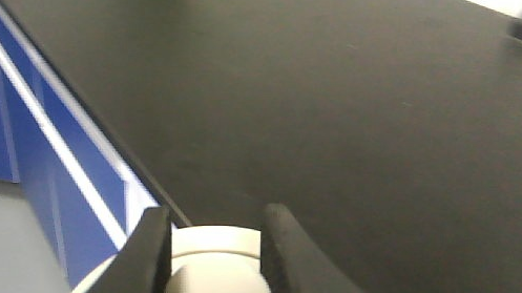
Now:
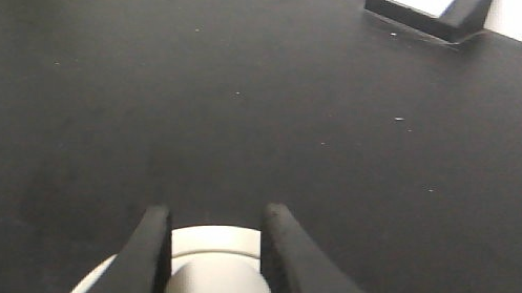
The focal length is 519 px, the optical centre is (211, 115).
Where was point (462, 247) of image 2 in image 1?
out of view
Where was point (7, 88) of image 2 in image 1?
[196, 86]
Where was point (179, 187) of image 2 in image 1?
[369, 178]
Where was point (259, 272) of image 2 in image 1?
moved
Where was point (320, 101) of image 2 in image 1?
[483, 115]
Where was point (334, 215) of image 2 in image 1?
[520, 215]
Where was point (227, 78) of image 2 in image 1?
[388, 89]
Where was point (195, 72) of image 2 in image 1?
[358, 83]
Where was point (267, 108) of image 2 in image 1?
[433, 118]
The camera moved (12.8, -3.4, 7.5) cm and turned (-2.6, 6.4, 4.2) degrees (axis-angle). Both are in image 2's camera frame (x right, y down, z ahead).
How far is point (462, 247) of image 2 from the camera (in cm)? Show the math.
In image 1: out of view, so can't triangulate
Estimated depth ~ 41.1 cm
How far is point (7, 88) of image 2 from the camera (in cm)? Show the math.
In image 1: (196, 86)
Lens distortion: small
Corrected for the turn = (196, 86) rotated by (2.6, -6.4, -4.2) degrees = (134, 65)
Disparity in x = 134 - 7 = 127 px
Pixels from centre = 134 - 211 = -77 px
Depth = (focal length * move right - pixels from centre * move ahead) / disparity = (519 * 12.8 - (-77) * 7.5) / 127 = (6643.2 - (-577.5)) / 127 = 7220.7 / 127 = 56.9 cm
